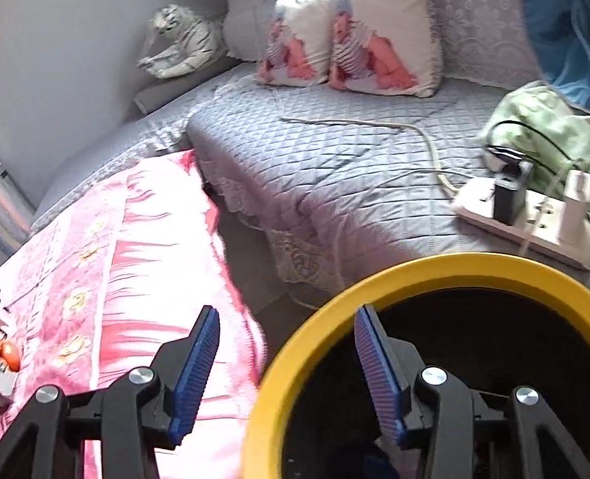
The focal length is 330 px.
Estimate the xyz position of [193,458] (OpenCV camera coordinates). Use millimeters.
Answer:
(-74, 163, 198)

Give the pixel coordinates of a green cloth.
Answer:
(575,141)

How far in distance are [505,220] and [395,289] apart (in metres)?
0.192

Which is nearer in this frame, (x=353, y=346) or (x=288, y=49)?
(x=353, y=346)

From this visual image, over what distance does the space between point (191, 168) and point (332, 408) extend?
632 millimetres

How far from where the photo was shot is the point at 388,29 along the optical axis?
69.5cm

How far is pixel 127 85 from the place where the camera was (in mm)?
1920

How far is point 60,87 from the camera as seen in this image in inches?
65.76

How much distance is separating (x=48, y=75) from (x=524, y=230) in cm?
256.2

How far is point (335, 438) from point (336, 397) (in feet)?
0.115

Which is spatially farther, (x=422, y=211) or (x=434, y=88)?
(x=434, y=88)

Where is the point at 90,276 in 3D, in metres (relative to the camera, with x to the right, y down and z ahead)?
(-0.255, 0.048, 0.357)

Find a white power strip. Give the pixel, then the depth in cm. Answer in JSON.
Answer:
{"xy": [527, 227], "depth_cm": 31.2}

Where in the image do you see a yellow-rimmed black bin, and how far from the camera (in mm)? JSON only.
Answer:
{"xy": [451, 265], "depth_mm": 233}

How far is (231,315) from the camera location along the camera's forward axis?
38.5 centimetres

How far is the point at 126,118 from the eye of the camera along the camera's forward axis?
79.80 inches

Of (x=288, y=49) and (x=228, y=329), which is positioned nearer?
(x=228, y=329)

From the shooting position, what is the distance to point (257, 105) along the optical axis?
1041mm

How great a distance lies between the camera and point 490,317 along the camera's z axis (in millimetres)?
224

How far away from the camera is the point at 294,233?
0.632 m
